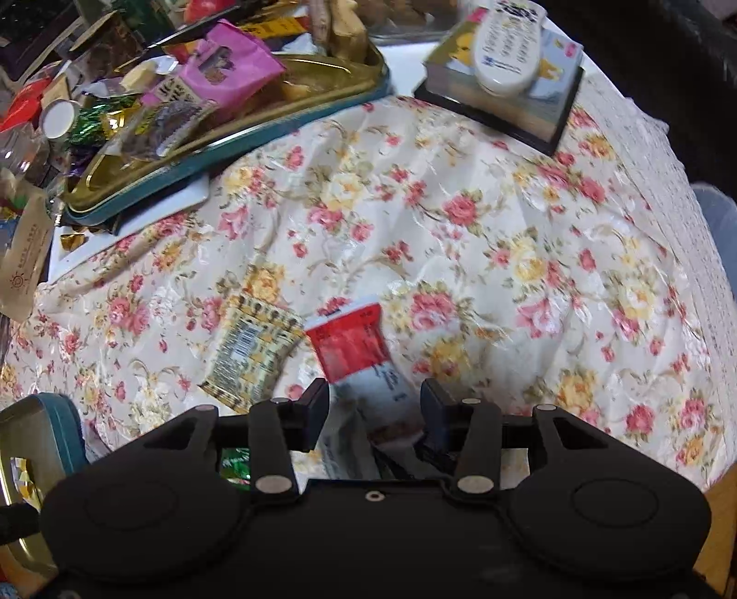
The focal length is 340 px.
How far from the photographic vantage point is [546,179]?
0.218 metres

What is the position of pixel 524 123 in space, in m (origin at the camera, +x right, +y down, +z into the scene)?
(0.115, -0.141, 0.225)

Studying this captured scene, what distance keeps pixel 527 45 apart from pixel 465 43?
6.0 cm

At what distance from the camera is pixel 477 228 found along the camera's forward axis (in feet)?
0.721

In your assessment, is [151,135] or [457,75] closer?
[151,135]

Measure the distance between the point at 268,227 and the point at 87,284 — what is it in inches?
7.56

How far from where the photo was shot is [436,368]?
0.199 m

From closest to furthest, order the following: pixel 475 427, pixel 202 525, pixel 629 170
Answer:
pixel 202 525 < pixel 475 427 < pixel 629 170

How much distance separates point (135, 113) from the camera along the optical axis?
204mm

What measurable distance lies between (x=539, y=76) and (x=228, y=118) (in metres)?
0.242

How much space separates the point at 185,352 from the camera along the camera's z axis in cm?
22.0

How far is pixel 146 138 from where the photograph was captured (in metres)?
0.180

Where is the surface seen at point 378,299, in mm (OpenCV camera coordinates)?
(1, -2, 212)

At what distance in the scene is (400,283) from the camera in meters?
0.214

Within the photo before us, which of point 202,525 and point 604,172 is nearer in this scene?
point 202,525

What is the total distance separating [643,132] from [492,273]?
0.748 feet

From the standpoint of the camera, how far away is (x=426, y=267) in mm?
217

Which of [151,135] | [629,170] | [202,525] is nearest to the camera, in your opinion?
[202,525]

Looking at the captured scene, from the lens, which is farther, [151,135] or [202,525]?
[151,135]

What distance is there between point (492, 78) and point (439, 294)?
0.481 ft

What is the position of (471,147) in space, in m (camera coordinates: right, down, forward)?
(0.071, -0.117, 0.233)

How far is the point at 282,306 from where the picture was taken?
0.218 metres

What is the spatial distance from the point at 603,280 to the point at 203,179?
0.307 m
